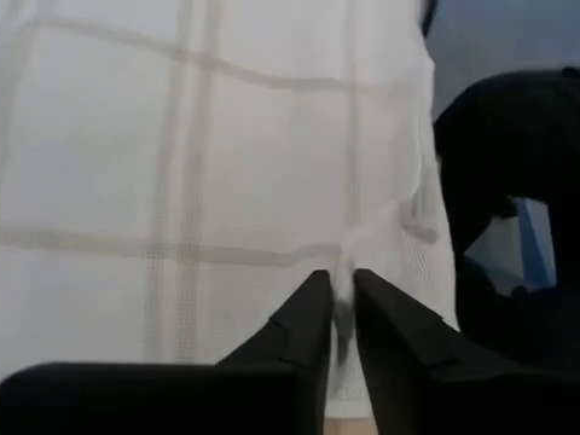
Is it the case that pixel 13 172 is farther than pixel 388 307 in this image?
Yes

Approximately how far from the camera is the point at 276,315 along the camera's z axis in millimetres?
75

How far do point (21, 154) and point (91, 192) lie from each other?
2.7 cm

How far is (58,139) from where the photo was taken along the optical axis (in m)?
0.146

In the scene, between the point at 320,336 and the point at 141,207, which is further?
the point at 141,207

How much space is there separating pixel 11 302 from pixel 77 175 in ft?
0.159

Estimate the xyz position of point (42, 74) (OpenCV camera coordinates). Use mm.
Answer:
(-96, -56, 152)

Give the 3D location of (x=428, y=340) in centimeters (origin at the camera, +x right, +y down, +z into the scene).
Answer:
(2.3, 2.1, 6.5)

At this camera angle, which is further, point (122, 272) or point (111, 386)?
point (122, 272)

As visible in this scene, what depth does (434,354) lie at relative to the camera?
60mm

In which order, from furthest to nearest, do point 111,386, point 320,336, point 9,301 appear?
point 9,301
point 320,336
point 111,386

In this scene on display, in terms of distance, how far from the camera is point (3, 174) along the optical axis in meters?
0.136

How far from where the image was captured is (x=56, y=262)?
134 millimetres

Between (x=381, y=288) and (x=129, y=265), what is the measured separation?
0.095 metres

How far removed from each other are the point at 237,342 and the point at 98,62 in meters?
0.127

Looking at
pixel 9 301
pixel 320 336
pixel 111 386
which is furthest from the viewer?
pixel 9 301

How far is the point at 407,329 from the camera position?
69mm

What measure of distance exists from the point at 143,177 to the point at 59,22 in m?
0.074

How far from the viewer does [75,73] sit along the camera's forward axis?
0.516ft

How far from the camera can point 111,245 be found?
0.142m

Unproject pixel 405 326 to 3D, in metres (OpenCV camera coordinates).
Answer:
(0.021, 0.020, 0.070)

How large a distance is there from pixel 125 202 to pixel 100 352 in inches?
2.12

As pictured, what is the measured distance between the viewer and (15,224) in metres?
0.133
